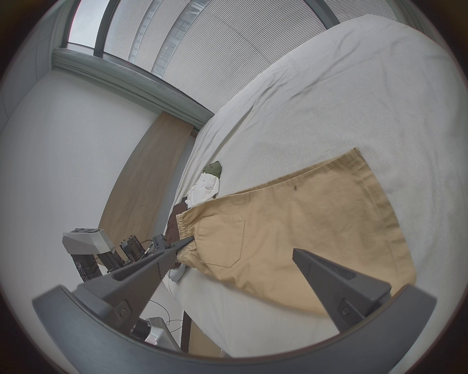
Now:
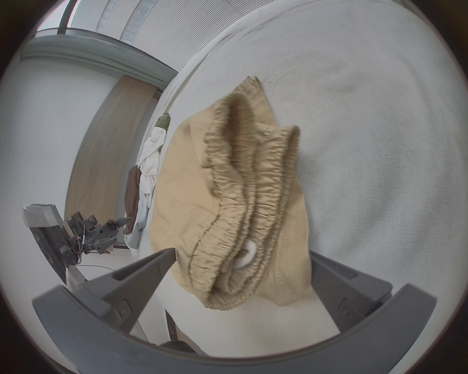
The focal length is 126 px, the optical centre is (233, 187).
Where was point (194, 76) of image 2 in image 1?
[242, 128]
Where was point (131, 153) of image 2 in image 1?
[170, 187]
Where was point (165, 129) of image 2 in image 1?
[218, 177]
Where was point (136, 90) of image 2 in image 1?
[175, 127]
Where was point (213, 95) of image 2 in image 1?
[277, 162]
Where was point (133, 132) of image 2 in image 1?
[172, 166]
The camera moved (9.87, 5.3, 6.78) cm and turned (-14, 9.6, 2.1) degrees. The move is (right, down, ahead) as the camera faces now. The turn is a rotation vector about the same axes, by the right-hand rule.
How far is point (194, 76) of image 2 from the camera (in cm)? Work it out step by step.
In image 1: (242, 128)
Lens distortion: too large to triangulate
Depth by eye ≈ 38.5 cm
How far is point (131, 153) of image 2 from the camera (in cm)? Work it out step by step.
In image 1: (170, 187)
Lens distortion: too large to triangulate
Depth by eye ≈ 80.8 cm
